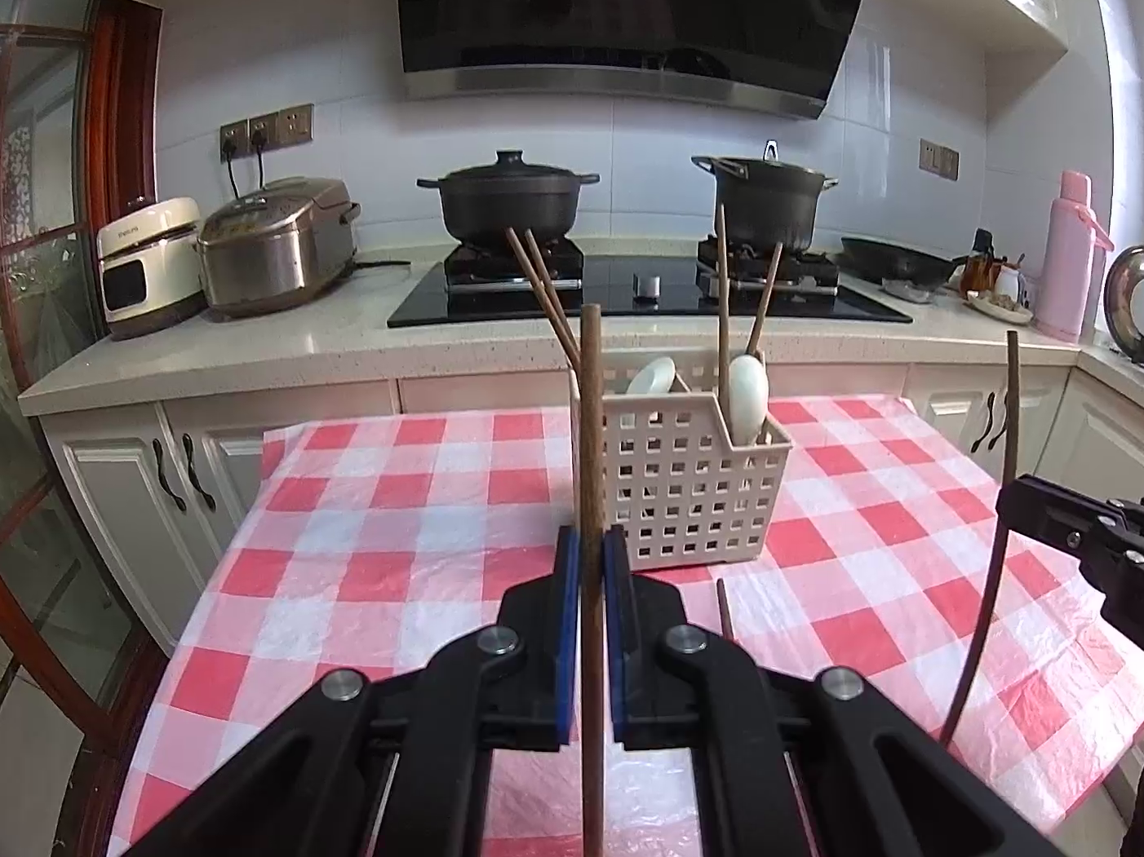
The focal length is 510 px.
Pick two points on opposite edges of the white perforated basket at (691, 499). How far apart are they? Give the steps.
Actual size ≈ 15.9 cm
Edge pixels: (697, 351), (697, 563)
Size in the image = 563 - 351 = 212 px
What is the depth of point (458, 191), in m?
0.689
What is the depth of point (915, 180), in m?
1.097
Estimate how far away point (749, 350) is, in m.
0.368
